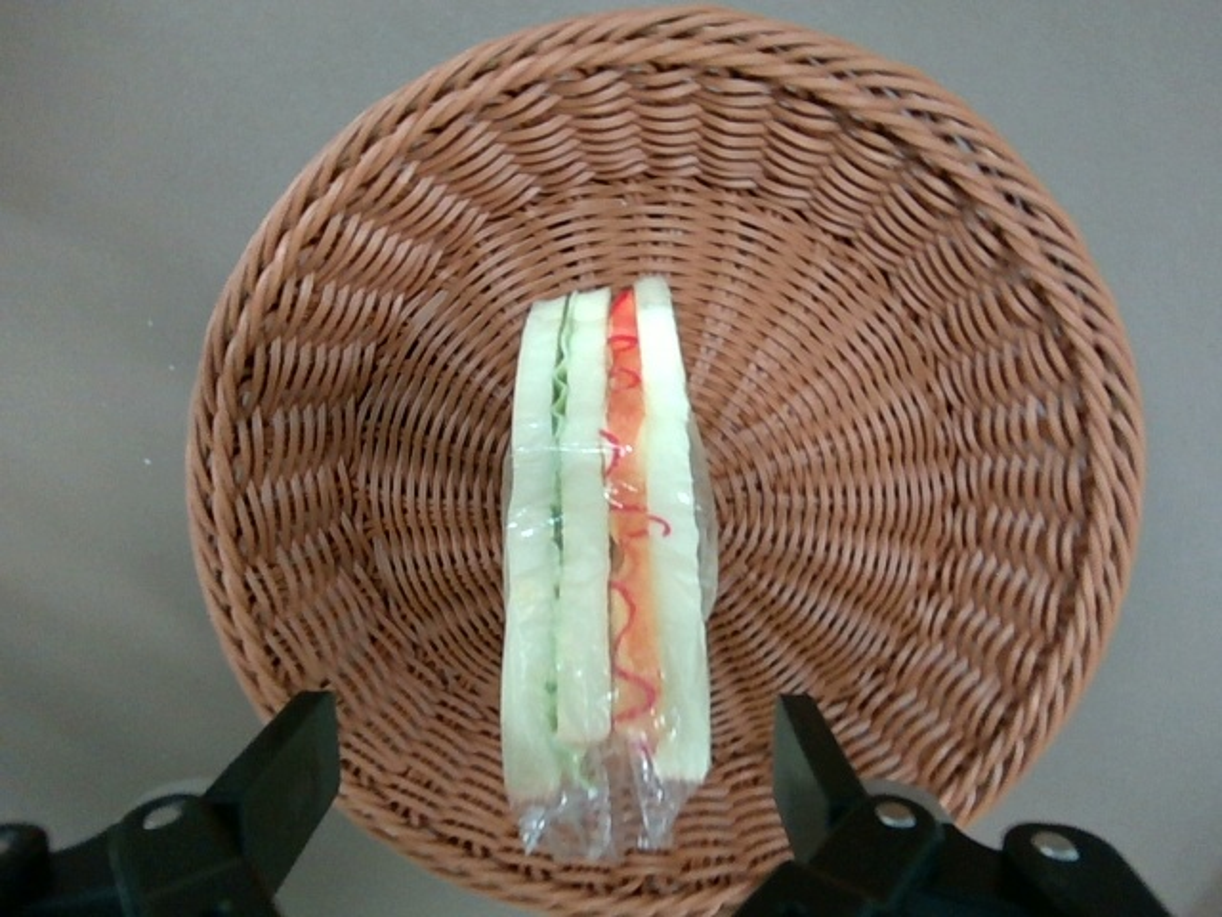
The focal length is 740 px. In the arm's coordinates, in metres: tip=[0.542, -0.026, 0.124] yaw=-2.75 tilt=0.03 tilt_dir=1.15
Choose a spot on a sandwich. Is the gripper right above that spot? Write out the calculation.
Sandwich: pixel (606, 566)
Where the gripper would land: (563, 694)
Error right in the picture ≈ 0.010 m
Error up in the picture ≈ 0.024 m
Picture right, in the arm's axes = (cos(yaw), sin(yaw)) = (cos(-2.75), sin(-2.75)) = (-0.924, -0.382)
Picture up, in the arm's axes = (-sin(yaw), cos(yaw)) = (0.382, -0.924)
Move = error right × picture right + error up × picture up = 0.010 × (-0.924, -0.382) + 0.024 × (0.382, -0.924) = (0.000, -0.026) m
Goal = tip + move = (0.542, -0.026) + (0.000, -0.026) = (0.542, -0.052) m
Length of the move = √(0.000² + (-0.026)²) = 0.026 m
Lined up (within 0.02 m)? 0.026 ≥ 0.02, so no
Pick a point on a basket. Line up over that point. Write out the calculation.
Basket: pixel (917, 344)
Where the gripper would land: (563, 694)
Error right in the picture ≈ 0.116 m
Error up in the picture ≈ 0.074 m
Picture right, in the arm's axes = (cos(yaw), sin(yaw)) = (cos(-2.75), sin(-2.75)) = (-0.924, -0.382)
Picture up, in the arm's axes = (-sin(yaw), cos(yaw)) = (0.382, -0.924)
Move = error right × picture right + error up × picture up = 0.116 × (-0.924, -0.382) + 0.074 × (0.382, -0.924) = (-0.079, -0.113) m
Goal = tip + move = (0.542, -0.026) + (-0.079, -0.113) = (0.463, -0.139) m
Length of the move = √((-0.079)² + (-0.113)²) = 0.138 m
Lined up already (within 0.02 m)? 0.138 ≥ 0.02, so no
